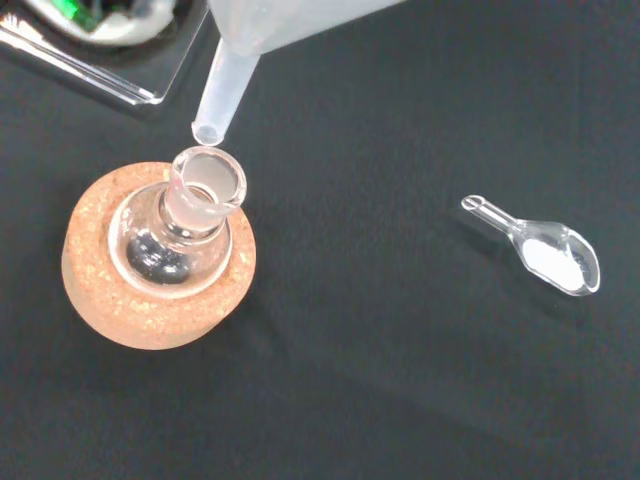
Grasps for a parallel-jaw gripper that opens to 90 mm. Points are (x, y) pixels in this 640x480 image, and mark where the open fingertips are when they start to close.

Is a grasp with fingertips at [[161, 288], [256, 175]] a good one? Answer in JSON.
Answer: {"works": true}

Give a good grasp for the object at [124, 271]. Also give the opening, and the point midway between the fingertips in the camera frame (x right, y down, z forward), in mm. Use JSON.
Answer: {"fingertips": [[101, 159], [275, 251]], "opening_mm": 74, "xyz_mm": [-51, -13, 237]}

